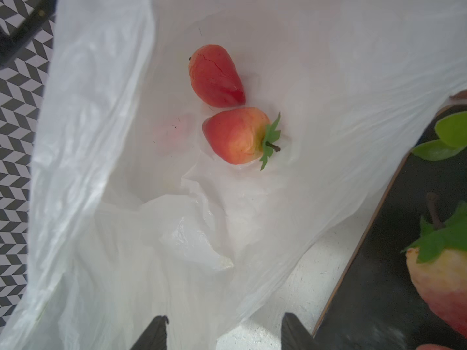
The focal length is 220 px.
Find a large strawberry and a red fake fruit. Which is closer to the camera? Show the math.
Large strawberry: pixel (458, 254), depth ≈ 11.0 cm
Red fake fruit: pixel (214, 79), depth ≈ 22.0 cm
Compare the depths: 11.0 < 22.0
Closer: large strawberry
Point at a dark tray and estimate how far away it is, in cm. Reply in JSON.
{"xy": [377, 320], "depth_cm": 15.0}
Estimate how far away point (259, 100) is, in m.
0.235
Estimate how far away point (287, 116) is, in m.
0.215
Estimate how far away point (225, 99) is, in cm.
23.1
